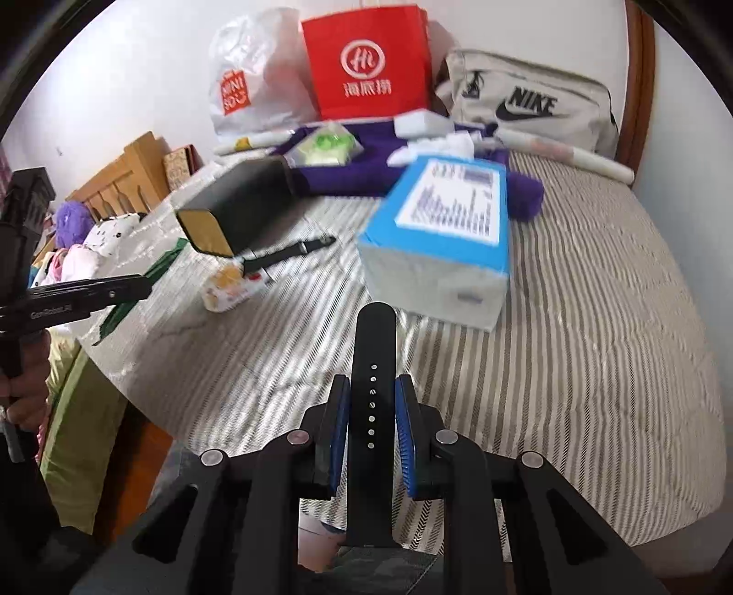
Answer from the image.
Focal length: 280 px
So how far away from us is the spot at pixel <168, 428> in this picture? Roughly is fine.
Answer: Roughly 0.16 metres
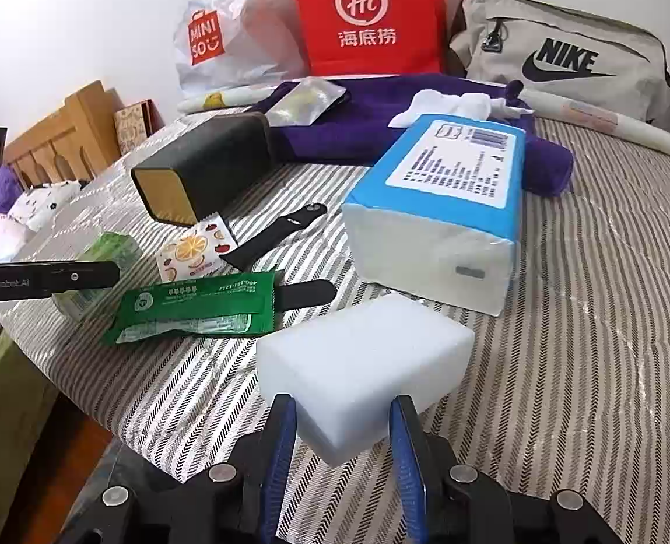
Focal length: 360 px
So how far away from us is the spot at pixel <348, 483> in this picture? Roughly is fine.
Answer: Roughly 0.14 metres
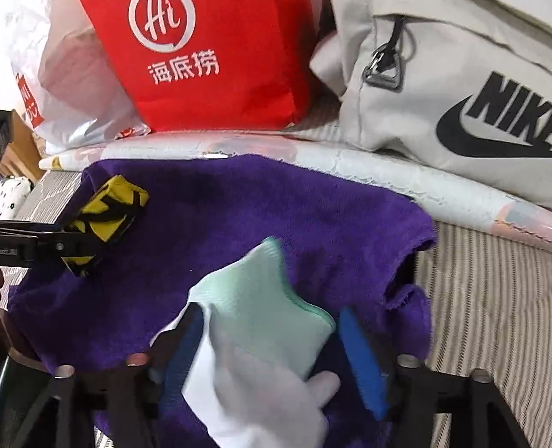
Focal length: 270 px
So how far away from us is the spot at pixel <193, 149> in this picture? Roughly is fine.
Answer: Roughly 0.23 metres
